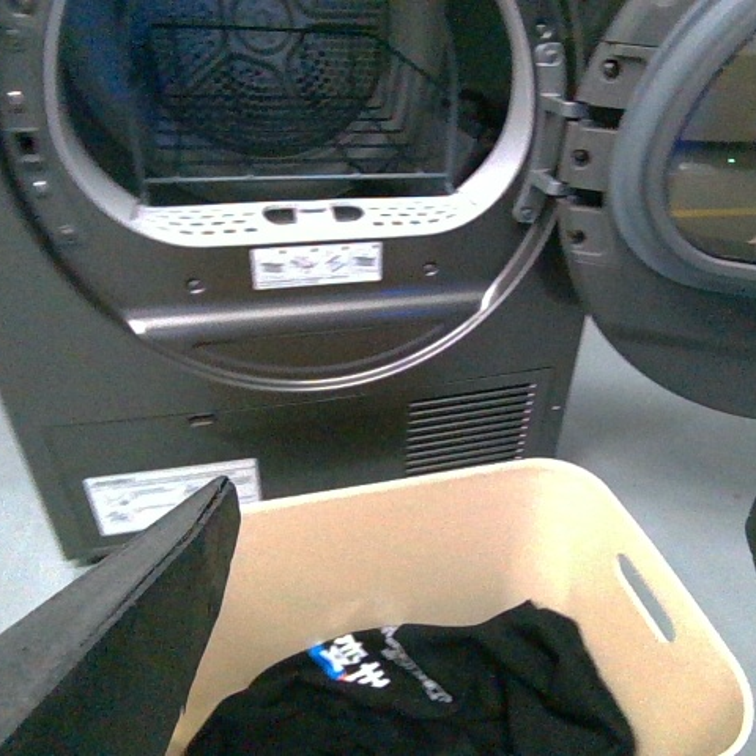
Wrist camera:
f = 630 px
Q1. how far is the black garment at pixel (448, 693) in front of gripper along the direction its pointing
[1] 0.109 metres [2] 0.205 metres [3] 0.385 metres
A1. [2]

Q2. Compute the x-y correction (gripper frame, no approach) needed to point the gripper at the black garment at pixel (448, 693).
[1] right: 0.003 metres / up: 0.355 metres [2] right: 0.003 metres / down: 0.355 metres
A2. [2]

